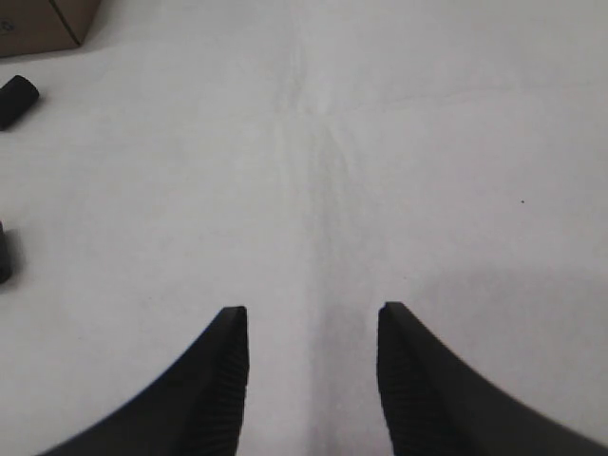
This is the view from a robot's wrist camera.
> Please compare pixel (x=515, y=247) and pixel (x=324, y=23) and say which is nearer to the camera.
pixel (x=515, y=247)
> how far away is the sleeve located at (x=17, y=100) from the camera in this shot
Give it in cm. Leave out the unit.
29.3
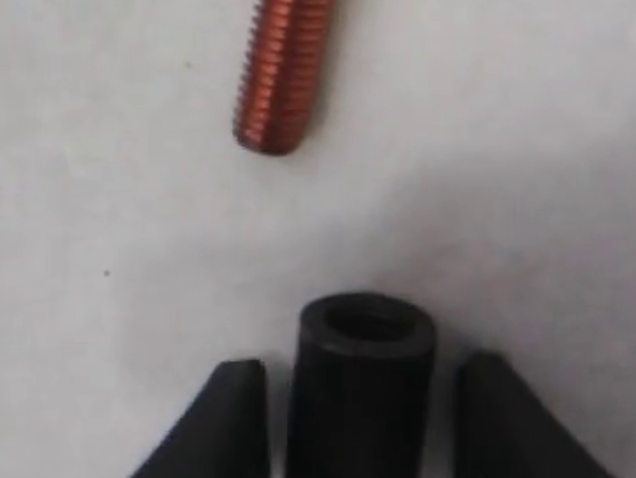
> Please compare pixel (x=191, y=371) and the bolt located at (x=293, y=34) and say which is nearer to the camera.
bolt located at (x=293, y=34)
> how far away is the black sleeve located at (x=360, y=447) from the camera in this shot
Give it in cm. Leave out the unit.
10.6
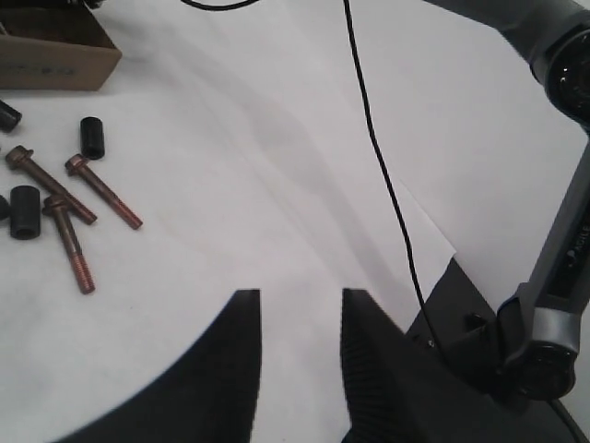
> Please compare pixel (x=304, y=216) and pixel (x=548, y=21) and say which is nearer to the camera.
pixel (x=548, y=21)
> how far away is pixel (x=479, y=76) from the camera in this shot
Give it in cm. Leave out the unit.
70.9
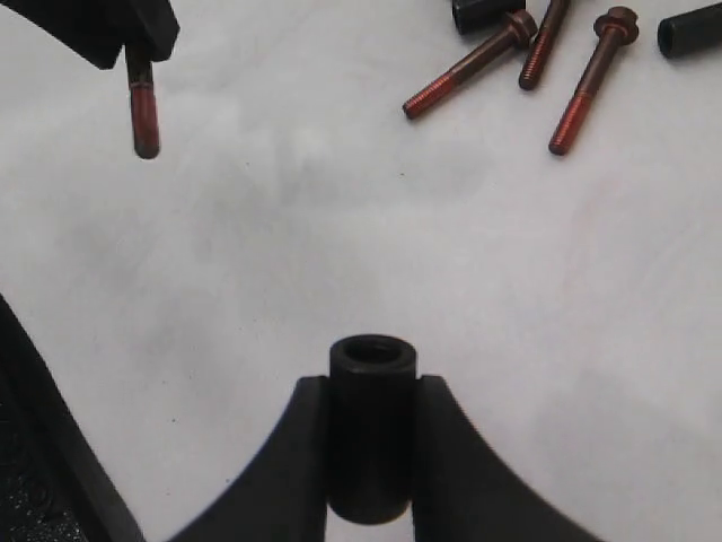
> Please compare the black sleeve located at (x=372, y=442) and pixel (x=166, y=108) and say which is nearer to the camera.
black sleeve located at (x=372, y=442)
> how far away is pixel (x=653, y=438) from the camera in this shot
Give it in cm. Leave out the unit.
21.6
